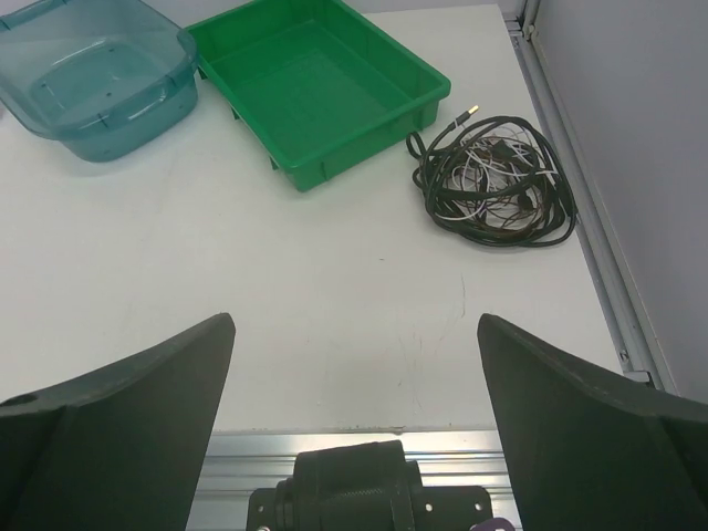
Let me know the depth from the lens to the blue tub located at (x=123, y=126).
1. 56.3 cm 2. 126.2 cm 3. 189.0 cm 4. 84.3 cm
1
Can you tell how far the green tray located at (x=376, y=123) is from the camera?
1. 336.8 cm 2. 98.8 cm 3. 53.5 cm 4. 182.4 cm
3
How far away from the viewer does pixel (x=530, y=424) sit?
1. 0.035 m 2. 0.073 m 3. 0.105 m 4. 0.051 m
3
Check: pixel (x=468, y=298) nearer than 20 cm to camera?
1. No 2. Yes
1
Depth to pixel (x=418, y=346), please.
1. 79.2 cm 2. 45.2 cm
2
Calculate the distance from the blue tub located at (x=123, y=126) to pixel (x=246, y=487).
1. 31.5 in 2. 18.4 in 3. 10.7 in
2
